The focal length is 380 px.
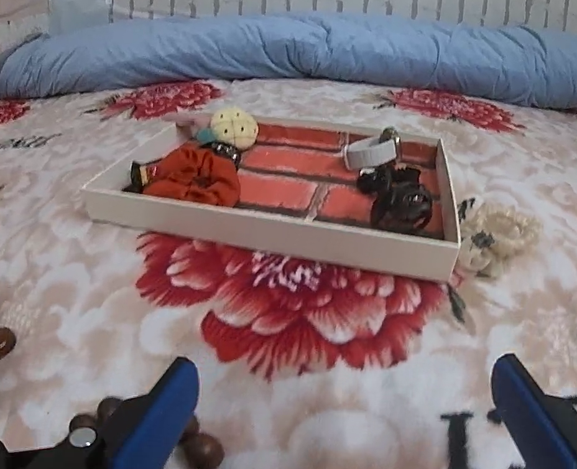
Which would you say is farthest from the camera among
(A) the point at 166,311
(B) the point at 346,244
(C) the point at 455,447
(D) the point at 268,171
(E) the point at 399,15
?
(E) the point at 399,15

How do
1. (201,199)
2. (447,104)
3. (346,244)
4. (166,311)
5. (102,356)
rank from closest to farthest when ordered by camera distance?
(102,356)
(166,311)
(346,244)
(201,199)
(447,104)

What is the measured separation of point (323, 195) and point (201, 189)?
119 mm

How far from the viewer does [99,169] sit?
430 mm

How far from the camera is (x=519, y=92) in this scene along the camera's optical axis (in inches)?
28.41

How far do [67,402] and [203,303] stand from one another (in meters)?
0.115

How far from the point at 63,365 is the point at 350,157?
13.15 inches

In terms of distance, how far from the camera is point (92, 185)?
334mm

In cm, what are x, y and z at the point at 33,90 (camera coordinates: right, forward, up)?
(-74.2, 86.1, 40.8)

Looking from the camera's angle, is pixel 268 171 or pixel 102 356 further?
pixel 268 171

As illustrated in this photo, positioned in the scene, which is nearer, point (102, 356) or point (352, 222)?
point (102, 356)

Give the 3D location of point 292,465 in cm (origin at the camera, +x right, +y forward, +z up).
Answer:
(-0.1, 16.0, -11.0)

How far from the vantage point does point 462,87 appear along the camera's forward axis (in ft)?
2.456

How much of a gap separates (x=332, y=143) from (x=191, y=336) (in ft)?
1.065

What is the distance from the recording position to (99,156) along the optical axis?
47.0 cm

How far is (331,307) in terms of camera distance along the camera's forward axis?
0.829 feet

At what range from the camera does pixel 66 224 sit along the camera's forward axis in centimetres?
33.2

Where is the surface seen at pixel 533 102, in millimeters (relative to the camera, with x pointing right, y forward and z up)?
(564, 730, 322)

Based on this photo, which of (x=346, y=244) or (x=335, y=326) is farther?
(x=346, y=244)

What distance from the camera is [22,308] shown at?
244mm

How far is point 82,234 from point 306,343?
23.5 centimetres

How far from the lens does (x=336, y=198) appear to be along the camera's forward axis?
0.365m

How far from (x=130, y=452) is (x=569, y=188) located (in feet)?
1.688
